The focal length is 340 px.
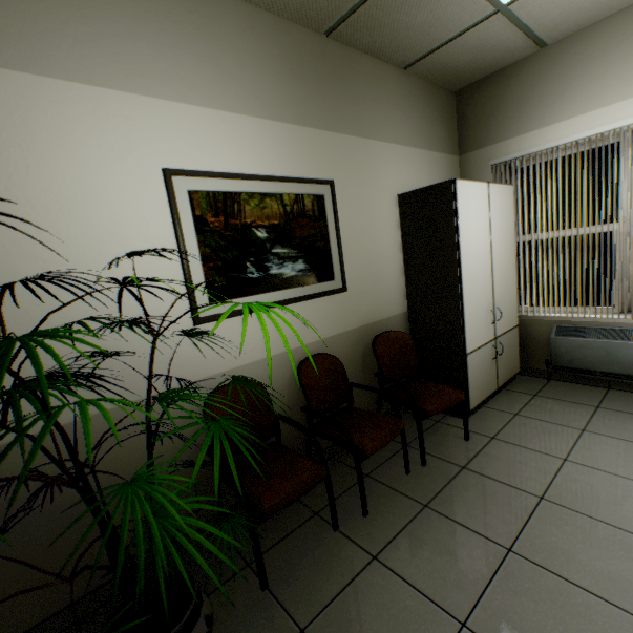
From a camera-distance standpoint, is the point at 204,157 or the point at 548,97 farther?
the point at 548,97

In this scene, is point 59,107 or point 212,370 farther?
point 212,370

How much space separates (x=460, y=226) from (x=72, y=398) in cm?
287

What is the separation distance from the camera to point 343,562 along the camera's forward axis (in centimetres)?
181

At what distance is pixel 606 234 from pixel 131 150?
3.99 metres

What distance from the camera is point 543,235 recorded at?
3.33 m

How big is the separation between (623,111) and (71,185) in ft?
13.5

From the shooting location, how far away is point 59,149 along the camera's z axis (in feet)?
5.32

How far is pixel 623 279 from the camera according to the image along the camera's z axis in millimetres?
3102

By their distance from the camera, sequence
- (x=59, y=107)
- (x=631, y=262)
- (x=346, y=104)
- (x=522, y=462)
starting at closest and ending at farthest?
(x=59, y=107)
(x=522, y=462)
(x=346, y=104)
(x=631, y=262)

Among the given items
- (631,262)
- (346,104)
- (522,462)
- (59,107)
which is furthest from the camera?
(631,262)

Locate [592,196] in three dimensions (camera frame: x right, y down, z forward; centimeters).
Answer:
(269, -116, 322)

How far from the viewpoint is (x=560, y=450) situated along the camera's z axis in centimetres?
245

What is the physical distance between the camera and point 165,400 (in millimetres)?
1137

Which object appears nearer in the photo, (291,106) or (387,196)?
(291,106)

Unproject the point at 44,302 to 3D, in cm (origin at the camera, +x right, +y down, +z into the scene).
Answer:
(-127, -6, 160)

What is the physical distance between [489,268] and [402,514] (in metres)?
2.30

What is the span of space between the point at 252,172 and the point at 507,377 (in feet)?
10.5

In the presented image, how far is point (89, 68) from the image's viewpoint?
5.53 feet

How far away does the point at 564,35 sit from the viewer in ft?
9.72

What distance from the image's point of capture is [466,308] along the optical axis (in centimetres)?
290

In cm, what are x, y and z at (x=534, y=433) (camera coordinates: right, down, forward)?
(180, 96, 272)

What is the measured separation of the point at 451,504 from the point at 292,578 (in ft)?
3.47
